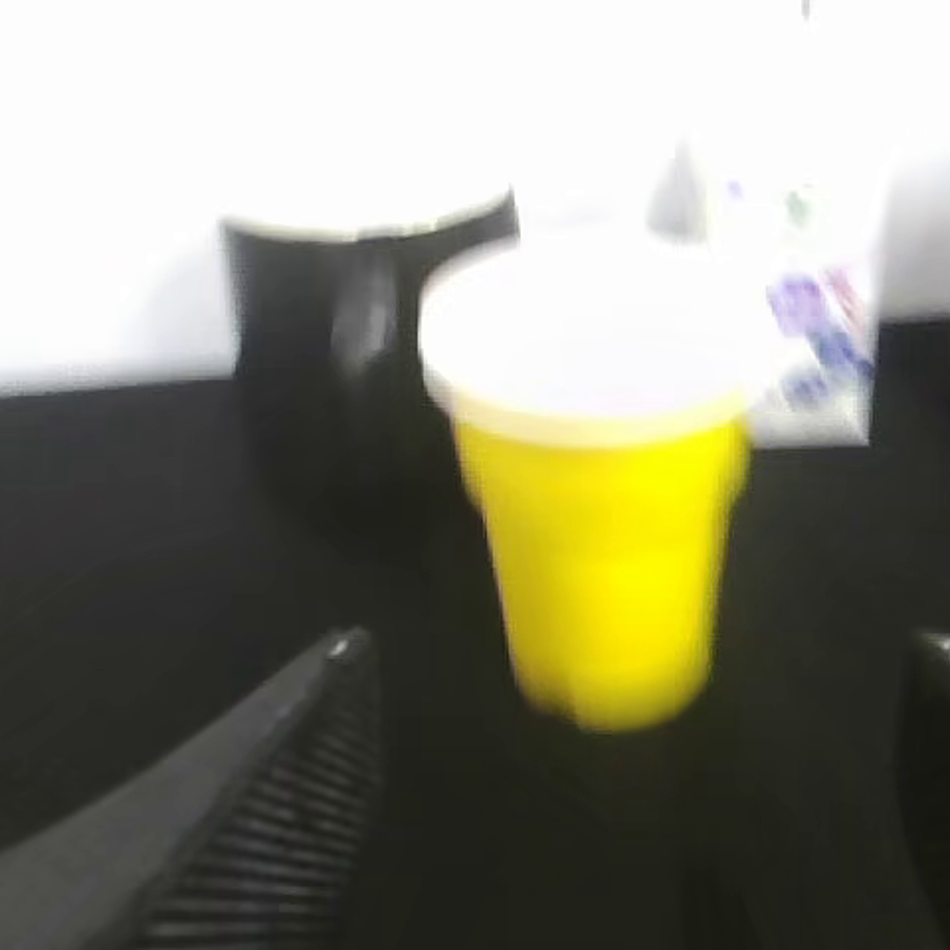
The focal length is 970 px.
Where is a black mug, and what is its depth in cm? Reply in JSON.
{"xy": [331, 377], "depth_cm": 25.9}
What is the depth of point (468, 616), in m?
0.23
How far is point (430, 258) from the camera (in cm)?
25.2
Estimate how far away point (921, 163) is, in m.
0.36
